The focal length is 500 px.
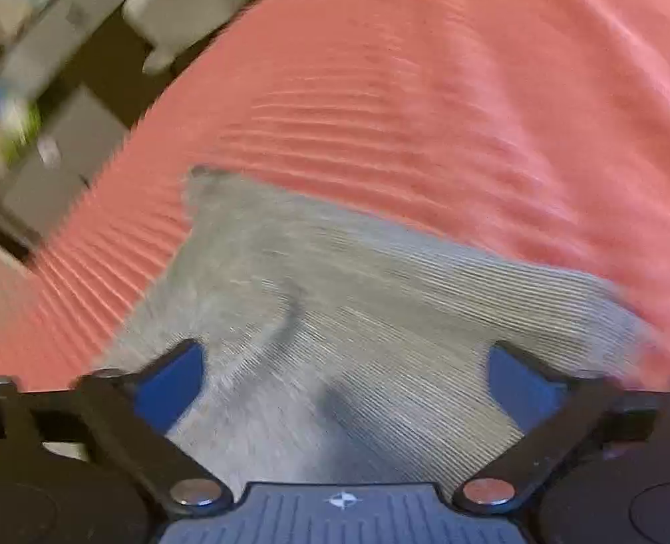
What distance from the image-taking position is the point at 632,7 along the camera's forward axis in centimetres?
16.3

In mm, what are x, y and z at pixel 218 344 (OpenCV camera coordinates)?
(-47, 30, 197)

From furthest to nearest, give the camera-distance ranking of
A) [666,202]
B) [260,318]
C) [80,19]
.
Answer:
[80,19]
[260,318]
[666,202]

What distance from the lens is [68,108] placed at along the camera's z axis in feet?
3.84

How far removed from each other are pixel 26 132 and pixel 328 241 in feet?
4.50

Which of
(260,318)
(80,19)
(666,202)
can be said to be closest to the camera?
(666,202)

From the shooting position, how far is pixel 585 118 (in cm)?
15.4

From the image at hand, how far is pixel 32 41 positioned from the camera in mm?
1059

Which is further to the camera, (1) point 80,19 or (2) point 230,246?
(1) point 80,19

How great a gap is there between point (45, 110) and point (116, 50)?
0.27 m

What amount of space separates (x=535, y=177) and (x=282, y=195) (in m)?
0.12

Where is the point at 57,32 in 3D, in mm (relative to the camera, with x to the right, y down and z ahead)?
(-768, -638, 1091)

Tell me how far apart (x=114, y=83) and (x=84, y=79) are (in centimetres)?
9.1

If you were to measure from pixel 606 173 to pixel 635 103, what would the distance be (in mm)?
32

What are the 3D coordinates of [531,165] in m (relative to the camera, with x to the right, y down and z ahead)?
(0.068, -0.036, 0.159)

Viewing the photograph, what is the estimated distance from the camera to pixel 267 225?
0.22 meters

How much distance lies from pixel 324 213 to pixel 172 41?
1.23m

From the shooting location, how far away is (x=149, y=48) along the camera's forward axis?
1.28 m

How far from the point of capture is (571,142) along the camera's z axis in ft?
0.50

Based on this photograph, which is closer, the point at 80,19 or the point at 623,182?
the point at 623,182

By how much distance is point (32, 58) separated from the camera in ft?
3.55

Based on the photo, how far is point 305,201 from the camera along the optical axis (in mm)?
215
